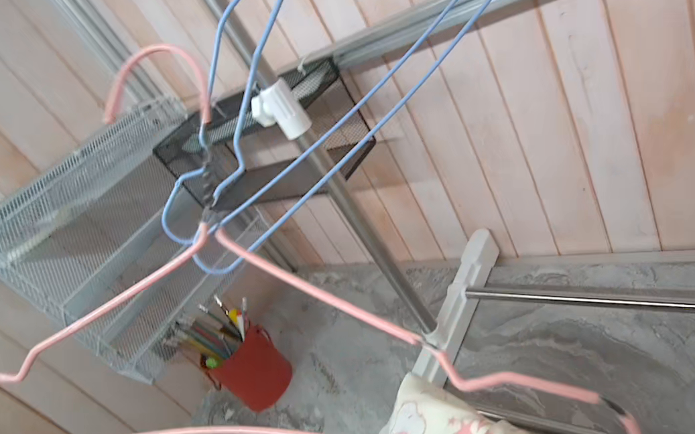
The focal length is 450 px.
Q: Estimate the camera's range to the surface at x=685, y=383.
A) 837 millimeters
B) 96 millimeters
C) 406 millimeters
D) 197 millimeters
A: C
Q: Estimate the camera's range to the surface at x=545, y=223.
A) 167 millimeters
B) 1254 millimeters
C) 327 millimeters
D) 640 millimeters
A: D
Q: Estimate the camera's range to the surface at x=490, y=27.
A) 511 millimeters
B) 311 millimeters
C) 842 millimeters
A: A
Q: Estimate the camera's range to the surface at x=38, y=294.
A) 1229 millimeters
B) 694 millimeters
A: B
Q: Estimate the camera's range to the surface at x=498, y=2.
A) 456 millimeters
B) 317 millimeters
A: A
Q: Estimate the camera's range to the surface at x=561, y=70.
A) 224 millimeters
B) 493 millimeters
A: B
Q: How far into the scene is the surface at x=250, y=397, counting from the camera?
A) 1481 millimeters
B) 5615 millimeters
C) 761 millimeters
D) 2884 millimeters
A: C
Q: Find the distance between the surface at x=561, y=70 and the surface at x=490, y=27.
A) 98 millimeters
B) 64 millimeters
C) 232 millimeters
D) 151 millimeters
A: A
